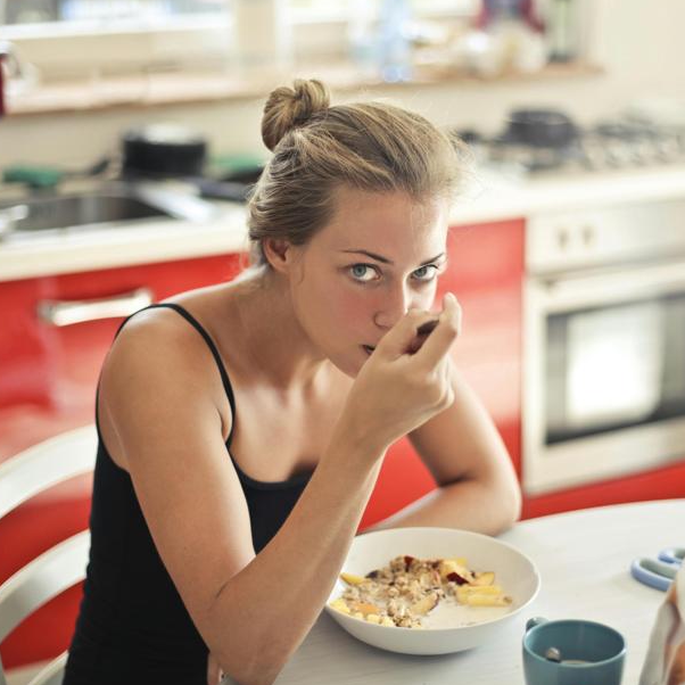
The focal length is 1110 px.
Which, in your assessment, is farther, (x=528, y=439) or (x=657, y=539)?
(x=528, y=439)

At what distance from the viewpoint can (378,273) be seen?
1.14 meters

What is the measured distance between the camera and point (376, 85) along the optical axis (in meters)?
2.65

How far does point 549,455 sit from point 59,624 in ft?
3.60

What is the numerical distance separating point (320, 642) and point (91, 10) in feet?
6.63

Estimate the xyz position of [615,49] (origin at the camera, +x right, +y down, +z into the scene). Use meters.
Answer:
(0.73, -0.78, 2.96)

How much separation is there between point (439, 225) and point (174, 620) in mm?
548

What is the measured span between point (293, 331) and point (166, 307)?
0.16 metres

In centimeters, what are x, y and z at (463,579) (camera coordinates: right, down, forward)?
(12, 24, 110)

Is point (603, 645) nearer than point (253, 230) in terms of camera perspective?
Yes

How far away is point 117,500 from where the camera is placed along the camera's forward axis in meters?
1.27

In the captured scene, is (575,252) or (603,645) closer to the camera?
(603,645)

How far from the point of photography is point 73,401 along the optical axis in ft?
6.50

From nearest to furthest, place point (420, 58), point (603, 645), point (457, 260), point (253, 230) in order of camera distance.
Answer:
1. point (603, 645)
2. point (253, 230)
3. point (457, 260)
4. point (420, 58)

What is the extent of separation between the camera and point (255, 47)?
2.62 metres

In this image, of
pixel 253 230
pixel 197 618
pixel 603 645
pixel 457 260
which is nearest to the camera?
pixel 603 645

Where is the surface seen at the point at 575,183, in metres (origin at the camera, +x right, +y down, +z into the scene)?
(0.49, -0.34, 2.36)

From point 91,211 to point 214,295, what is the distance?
44.2 inches

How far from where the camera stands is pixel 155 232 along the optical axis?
1.99 metres

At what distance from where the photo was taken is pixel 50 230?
229 cm

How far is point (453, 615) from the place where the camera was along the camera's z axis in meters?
1.06

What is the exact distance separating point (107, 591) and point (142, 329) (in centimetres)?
33

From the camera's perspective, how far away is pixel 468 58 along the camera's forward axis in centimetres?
277
